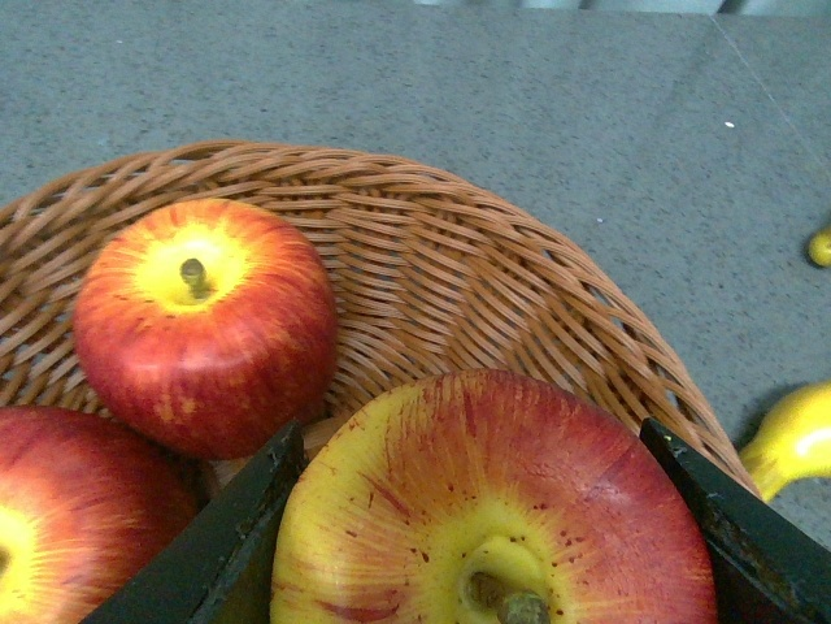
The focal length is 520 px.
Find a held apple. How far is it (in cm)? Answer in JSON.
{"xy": [494, 508], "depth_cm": 7.2}
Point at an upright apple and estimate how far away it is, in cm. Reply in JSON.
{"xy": [205, 326], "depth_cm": 12.4}
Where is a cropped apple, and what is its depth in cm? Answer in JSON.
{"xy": [65, 521], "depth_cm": 10.2}
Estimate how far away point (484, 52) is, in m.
0.34
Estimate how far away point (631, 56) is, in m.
0.36
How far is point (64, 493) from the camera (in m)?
0.10
